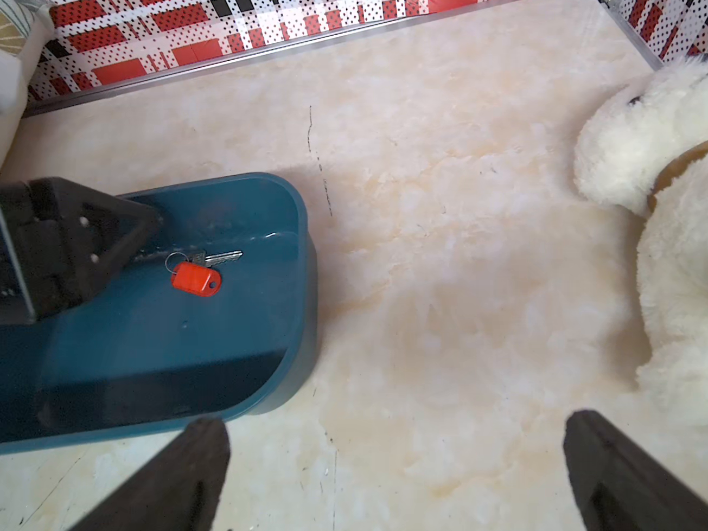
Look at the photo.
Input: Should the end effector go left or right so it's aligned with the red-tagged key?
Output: Left.
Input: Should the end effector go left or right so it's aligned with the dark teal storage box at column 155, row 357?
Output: Left.
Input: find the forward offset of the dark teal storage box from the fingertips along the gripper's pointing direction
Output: 0.155 meters.
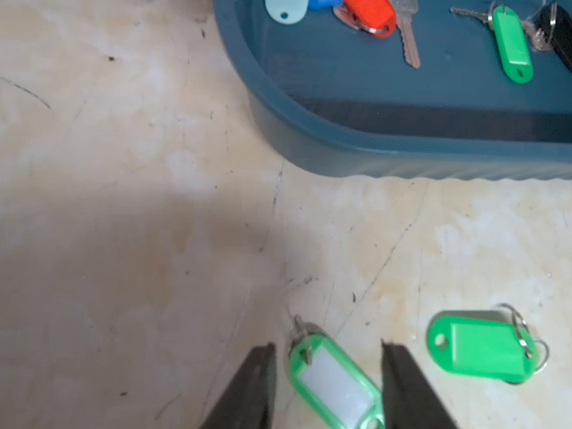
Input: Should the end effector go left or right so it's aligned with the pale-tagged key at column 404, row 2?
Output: Right.
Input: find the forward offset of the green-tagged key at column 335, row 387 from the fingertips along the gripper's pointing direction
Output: 0.021 meters.
